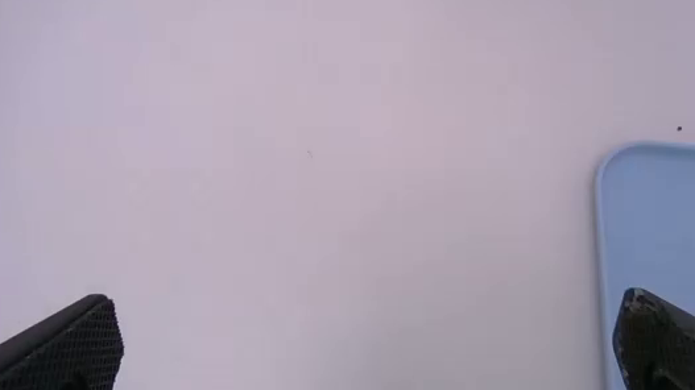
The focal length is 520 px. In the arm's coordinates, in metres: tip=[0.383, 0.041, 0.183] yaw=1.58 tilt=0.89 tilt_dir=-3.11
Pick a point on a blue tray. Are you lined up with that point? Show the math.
Blue tray: pixel (690, 215)
Spot straight below the gripper: (376, 355)
Error right in the image ≈ 0.199 m
Error up in the image ≈ 0.080 m
Image right, in the arm's axes = (cos(yaw), sin(yaw)) = (cos(1.58), sin(1.58)) = (-0.009, 1.000)
Image up, in the arm's axes = (-sin(yaw), cos(yaw)) = (-1.000, -0.009)
Move = error right × image right + error up × image up = 0.199 × (-0.009, 1.000) + 0.080 × (-1.000, -0.009) = (-0.082, 0.198) m
Goal = tip + move = (0.383, 0.041) + (-0.082, 0.198) = (0.301, 0.239) m
Length of the move = √((-0.082)² + 0.198²) = 0.214 m
Lined up (within 0.02 m)? 0.214 ≥ 0.02, so no
